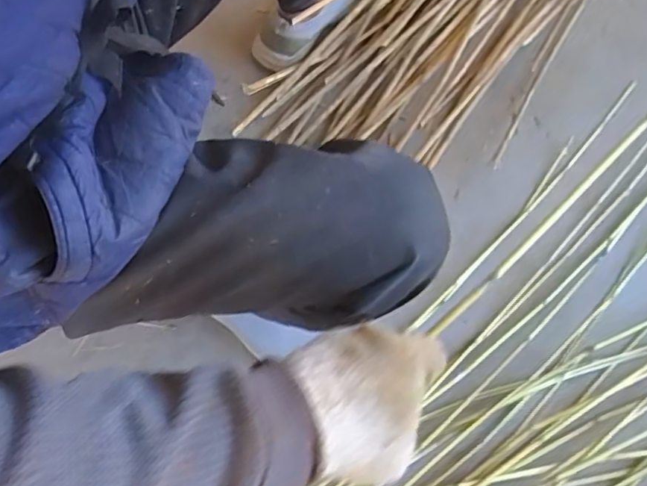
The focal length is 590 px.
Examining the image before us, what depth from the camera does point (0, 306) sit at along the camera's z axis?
37.4 cm

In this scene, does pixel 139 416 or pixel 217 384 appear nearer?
pixel 139 416

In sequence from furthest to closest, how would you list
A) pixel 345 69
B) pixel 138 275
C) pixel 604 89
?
pixel 604 89 > pixel 345 69 > pixel 138 275

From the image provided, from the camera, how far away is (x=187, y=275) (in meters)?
0.416

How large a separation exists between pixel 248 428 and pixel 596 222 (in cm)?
80.0

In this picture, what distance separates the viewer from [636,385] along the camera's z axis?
0.931 metres

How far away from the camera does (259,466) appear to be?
1.067ft

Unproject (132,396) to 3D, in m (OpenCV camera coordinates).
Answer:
(-0.101, 0.079, 0.309)

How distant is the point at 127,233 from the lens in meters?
0.368

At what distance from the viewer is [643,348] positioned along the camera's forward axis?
3.120ft

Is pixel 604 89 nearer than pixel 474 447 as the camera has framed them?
No

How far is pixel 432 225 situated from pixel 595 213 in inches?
26.35

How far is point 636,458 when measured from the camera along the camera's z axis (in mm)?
906

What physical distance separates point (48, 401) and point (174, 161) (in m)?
0.180

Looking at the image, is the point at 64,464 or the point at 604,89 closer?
the point at 64,464

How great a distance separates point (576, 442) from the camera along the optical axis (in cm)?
91.4

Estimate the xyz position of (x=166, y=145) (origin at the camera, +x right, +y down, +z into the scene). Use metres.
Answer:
(-0.109, -0.067, 0.394)

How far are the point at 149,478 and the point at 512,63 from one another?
3.110 ft

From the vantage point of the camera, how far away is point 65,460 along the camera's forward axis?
0.883 feet

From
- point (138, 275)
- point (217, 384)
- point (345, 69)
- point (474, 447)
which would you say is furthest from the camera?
point (345, 69)

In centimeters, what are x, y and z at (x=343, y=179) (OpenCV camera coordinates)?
(1.3, -4.5, 41.7)

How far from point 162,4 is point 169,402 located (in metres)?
0.366

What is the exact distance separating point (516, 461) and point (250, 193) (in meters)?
0.658
